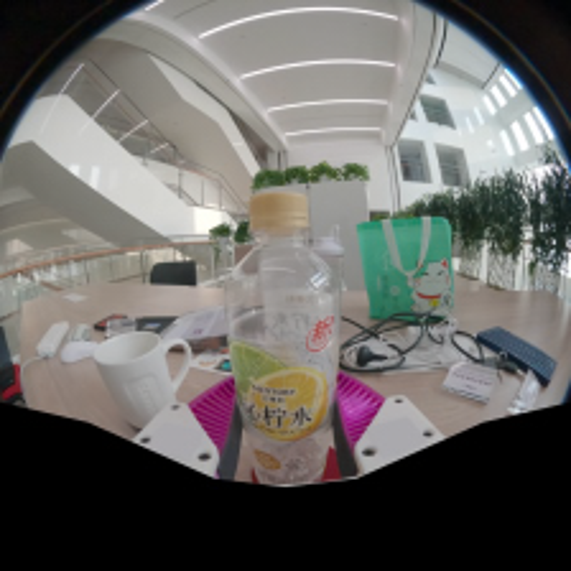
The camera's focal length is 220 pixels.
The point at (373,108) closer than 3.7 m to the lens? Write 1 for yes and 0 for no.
0

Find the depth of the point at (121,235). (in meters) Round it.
3.62 m

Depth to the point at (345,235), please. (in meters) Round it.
2.79 m

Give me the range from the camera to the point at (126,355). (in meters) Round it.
0.22 m

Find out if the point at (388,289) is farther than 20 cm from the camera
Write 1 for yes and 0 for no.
1

